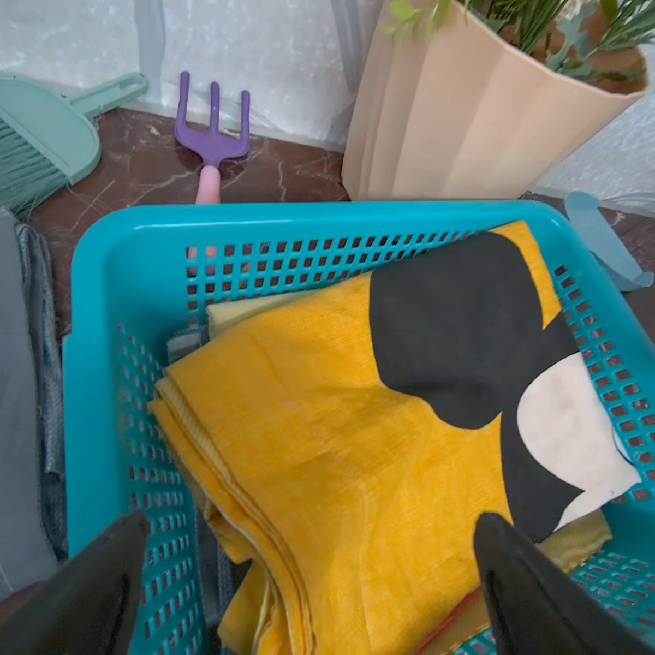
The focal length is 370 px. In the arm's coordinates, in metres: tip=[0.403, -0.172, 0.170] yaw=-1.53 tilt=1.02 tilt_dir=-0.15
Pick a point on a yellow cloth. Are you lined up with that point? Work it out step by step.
Yellow cloth: pixel (347, 487)
Where the gripper would land if it went straight down: (254, 539)
Offset right in the image ≈ 0.046 m
Offset up in the image ≈ 0.021 m
Image right, in the arm's axes = (cos(yaw), sin(yaw)) = (cos(-1.53), sin(-1.53)) = (0.041, -0.999)
Image up, in the arm's axes = (-sin(yaw), cos(yaw)) = (0.999, 0.041)
Move = offset right × image right + offset up × image up = 0.046 × (0.041, -0.999) + 0.021 × (0.999, 0.041) = (0.023, -0.045) m
Goal = tip + move = (0.403, -0.172) + (0.023, -0.045) = (0.426, -0.217) m
Length of the move = √(0.023² + (-0.045)²) = 0.051 m
Lined up (within 0.02 m)? 0.051 ≥ 0.02, so no
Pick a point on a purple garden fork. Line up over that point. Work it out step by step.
Purple garden fork: pixel (216, 148)
Where the gripper would land if it went straight down: (254, 539)
Offset right in the image ≈ -0.046 m
Offset up in the image ≈ 0.308 m
Image right, in the arm's axes = (cos(yaw), sin(yaw)) = (cos(-1.53), sin(-1.53)) = (0.041, -0.999)
Image up, in the arm's axes = (-sin(yaw), cos(yaw)) = (0.999, 0.041)
Move = offset right × image right + offset up × image up = -0.046 × (0.041, -0.999) + 0.308 × (0.999, 0.041) = (0.306, 0.059) m
Goal = tip + move = (0.403, -0.172) + (0.306, 0.059) = (0.709, -0.113) m
Length of the move = √(0.306² + 0.059²) = 0.312 m
Lined up to begin with (within 0.02 m)? 0.312 ≥ 0.02, so no
